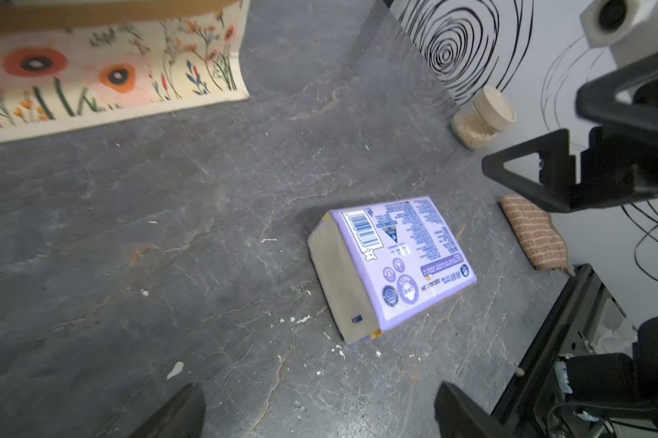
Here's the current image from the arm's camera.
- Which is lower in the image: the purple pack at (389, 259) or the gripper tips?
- The gripper tips
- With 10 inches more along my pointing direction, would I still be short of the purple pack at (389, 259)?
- Nope
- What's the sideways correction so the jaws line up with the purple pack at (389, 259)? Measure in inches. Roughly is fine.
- Right by 2 inches
